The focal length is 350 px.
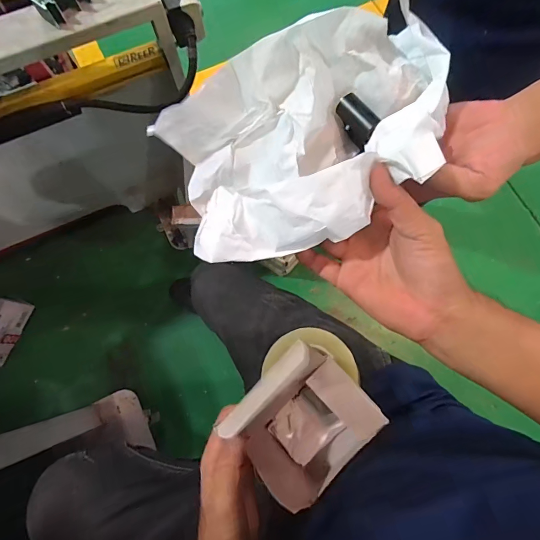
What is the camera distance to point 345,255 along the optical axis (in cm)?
32.7

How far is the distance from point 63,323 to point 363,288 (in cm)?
125.9

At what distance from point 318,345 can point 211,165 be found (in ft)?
0.917

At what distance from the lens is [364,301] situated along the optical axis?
1.014 feet

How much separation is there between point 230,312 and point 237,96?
372 millimetres

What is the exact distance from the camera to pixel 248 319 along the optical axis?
56.6cm

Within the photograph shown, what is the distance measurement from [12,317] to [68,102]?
31.45 inches

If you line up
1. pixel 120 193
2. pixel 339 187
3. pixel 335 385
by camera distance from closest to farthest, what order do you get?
pixel 339 187 < pixel 335 385 < pixel 120 193

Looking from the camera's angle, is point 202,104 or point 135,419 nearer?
point 202,104

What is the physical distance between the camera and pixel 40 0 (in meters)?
0.537

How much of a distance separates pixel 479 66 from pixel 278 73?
40.5cm

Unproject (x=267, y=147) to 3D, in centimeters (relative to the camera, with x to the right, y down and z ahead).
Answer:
(-0.2, -10.5, 29.8)

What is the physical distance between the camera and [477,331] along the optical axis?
0.896 feet

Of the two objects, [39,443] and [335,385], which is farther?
[39,443]

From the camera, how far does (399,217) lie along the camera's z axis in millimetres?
271

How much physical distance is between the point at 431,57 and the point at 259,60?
139 millimetres

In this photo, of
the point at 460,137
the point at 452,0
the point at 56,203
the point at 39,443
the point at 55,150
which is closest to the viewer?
the point at 460,137

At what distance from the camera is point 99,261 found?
4.212ft

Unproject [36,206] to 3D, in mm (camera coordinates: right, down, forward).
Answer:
(-698, -193, 1073)

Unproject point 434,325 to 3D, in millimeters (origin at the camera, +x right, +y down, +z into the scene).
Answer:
(132, 44, 280)

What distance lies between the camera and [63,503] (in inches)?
20.04

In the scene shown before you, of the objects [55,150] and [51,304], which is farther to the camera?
[51,304]

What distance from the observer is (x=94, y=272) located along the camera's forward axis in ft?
4.203
